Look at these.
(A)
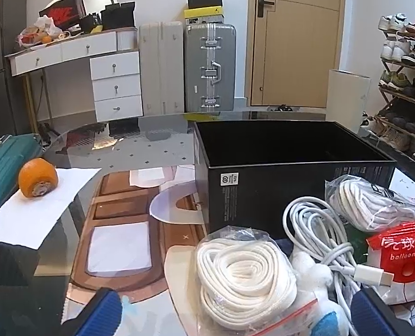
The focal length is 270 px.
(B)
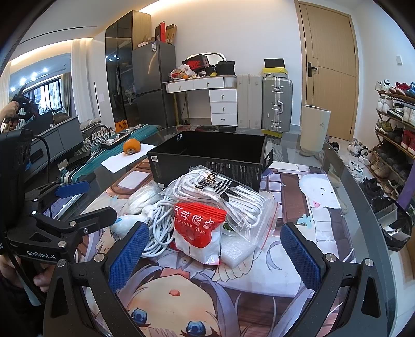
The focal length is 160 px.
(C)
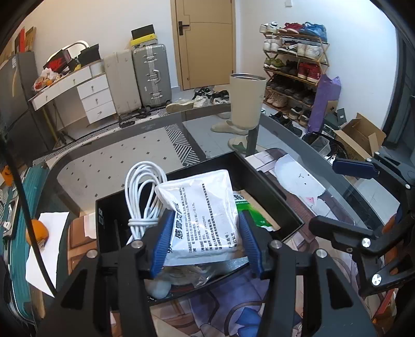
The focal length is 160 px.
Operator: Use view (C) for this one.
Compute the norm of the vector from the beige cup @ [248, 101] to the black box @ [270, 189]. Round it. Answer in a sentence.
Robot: The estimated distance from the black box @ [270, 189] to the beige cup @ [248, 101] is 24 cm.
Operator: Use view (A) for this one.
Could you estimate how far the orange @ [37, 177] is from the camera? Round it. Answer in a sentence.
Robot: In camera coordinates, the orange @ [37, 177] has a depth of 30 cm.
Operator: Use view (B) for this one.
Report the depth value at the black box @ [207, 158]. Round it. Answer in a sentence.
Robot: In camera coordinates, the black box @ [207, 158] has a depth of 21 cm.
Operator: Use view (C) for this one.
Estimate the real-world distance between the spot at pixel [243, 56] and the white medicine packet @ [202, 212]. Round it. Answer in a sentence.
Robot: The distance from the spot at pixel [243, 56] to the white medicine packet @ [202, 212] is 257 cm.
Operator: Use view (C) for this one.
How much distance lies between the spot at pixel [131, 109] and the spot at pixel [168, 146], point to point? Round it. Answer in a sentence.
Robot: From the spot at pixel [131, 109] to the spot at pixel [168, 146] it is 153 cm.
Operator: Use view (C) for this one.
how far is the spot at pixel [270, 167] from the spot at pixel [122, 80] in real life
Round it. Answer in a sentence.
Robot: The actual distance between the spot at pixel [122, 80] and the spot at pixel [270, 167] is close to 166 cm.
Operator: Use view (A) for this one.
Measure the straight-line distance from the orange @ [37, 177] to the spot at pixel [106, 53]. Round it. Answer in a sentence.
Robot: The 3D distance between the orange @ [37, 177] and the spot at pixel [106, 53] comes to 167 cm.
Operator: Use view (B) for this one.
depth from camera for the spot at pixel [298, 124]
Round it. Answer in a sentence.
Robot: The camera sees the spot at pixel [298, 124] at a depth of 202 cm.
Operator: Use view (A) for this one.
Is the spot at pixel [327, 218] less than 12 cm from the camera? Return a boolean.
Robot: false
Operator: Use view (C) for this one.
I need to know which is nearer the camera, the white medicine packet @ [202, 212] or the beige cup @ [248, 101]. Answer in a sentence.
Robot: Between the white medicine packet @ [202, 212] and the beige cup @ [248, 101], the one closer to the camera is the white medicine packet.
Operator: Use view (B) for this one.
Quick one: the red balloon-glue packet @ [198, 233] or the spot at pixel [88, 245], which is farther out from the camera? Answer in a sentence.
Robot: Of the spot at pixel [88, 245] and the red balloon-glue packet @ [198, 233], the one sitting further away is the spot at pixel [88, 245].
